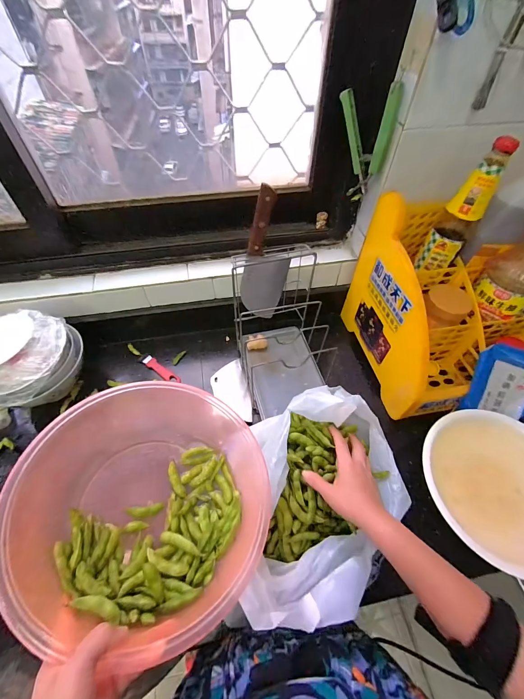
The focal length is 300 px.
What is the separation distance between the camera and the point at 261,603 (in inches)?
13.13

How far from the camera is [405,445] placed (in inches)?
24.08

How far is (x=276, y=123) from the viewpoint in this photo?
63.9cm

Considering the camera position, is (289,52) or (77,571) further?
(289,52)

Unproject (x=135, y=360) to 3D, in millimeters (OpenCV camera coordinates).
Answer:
(-306, 27, 712)

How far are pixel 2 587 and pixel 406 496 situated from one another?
19.46 inches

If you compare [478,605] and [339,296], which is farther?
[339,296]

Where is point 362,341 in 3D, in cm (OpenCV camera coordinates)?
(24.2, -1.9, 71.1)

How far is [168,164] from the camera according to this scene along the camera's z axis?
2.158ft

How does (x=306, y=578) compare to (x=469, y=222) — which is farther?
(x=469, y=222)

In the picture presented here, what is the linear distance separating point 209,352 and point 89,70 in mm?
580

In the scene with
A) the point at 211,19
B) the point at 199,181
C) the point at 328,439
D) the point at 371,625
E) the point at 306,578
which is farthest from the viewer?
the point at 371,625

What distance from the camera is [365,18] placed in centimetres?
44.1

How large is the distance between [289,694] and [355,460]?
0.828 feet

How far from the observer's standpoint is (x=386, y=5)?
0.42m

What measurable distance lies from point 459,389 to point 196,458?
51.7 centimetres

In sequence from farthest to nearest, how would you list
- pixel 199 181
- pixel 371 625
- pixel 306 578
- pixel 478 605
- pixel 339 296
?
1. pixel 371 625
2. pixel 339 296
3. pixel 199 181
4. pixel 306 578
5. pixel 478 605

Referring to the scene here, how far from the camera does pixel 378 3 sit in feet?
1.39

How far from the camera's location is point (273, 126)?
2.112 ft

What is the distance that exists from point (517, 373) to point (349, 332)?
1.127 feet

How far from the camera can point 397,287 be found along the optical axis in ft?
1.77

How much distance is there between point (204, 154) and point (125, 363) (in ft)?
1.67

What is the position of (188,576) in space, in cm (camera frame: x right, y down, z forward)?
(-8.3, 25.6, 33.4)
